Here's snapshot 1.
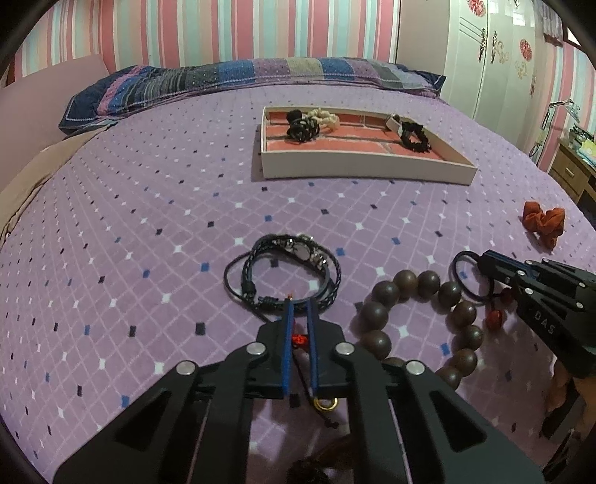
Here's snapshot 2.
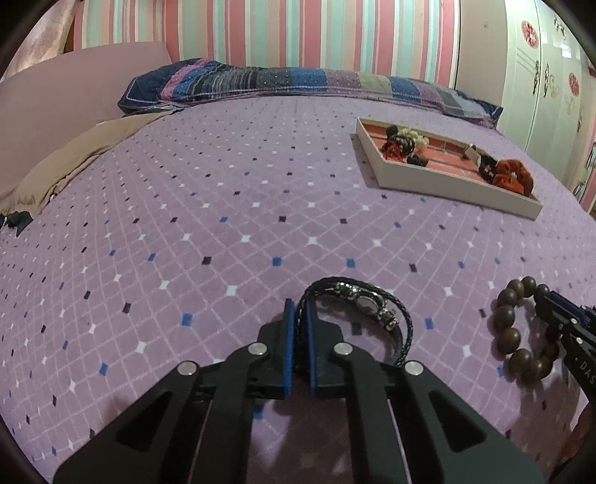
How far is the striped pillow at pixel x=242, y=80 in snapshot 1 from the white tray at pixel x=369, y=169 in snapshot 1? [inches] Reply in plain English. Between the striped pillow at pixel x=242, y=80 in snapshot 1 and the white tray at pixel x=369, y=169 in snapshot 1, the distance is 35.7 inches.
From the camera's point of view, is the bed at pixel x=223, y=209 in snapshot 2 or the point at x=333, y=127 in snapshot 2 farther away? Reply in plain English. Of the point at x=333, y=127 in snapshot 2 and the bed at pixel x=223, y=209 in snapshot 2, the more distant from the viewpoint is the point at x=333, y=127 in snapshot 2.
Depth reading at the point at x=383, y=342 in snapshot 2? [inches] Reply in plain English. From where the picture was taken, the point at x=383, y=342 in snapshot 2 is about 4.7 inches away.
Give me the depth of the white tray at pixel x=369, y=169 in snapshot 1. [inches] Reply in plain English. Along the camera's viewing axis, the white tray at pixel x=369, y=169 in snapshot 1 is 10.3 inches out.
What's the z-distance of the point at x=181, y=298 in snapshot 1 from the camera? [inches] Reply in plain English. The point at x=181, y=298 in snapshot 1 is at a depth of 5.6 inches.
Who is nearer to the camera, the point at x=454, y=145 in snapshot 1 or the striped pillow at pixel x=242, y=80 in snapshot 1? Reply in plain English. Comparing how far the point at x=454, y=145 in snapshot 1 and the striped pillow at pixel x=242, y=80 in snapshot 1 are from the camera, the nearer is the point at x=454, y=145 in snapshot 1.
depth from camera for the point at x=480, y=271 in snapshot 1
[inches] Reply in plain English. The distance from the camera to the point at x=480, y=271 in snapshot 1 is 6.3 inches.
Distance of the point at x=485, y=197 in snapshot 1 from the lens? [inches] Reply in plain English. The image puts the point at x=485, y=197 in snapshot 1 at a depth of 10.5 inches.
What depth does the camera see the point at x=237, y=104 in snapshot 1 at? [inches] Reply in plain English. The depth at the point at x=237, y=104 in snapshot 1 is 22.2 inches.
